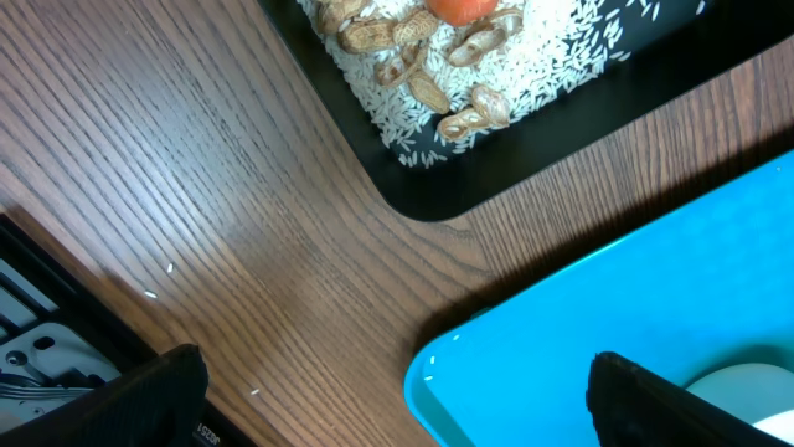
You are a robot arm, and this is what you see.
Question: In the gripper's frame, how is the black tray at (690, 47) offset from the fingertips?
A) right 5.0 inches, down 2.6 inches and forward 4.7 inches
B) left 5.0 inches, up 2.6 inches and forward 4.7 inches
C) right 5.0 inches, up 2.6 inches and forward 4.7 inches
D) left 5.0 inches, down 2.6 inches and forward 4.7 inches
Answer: C

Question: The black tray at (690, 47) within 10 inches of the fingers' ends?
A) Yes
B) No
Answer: A

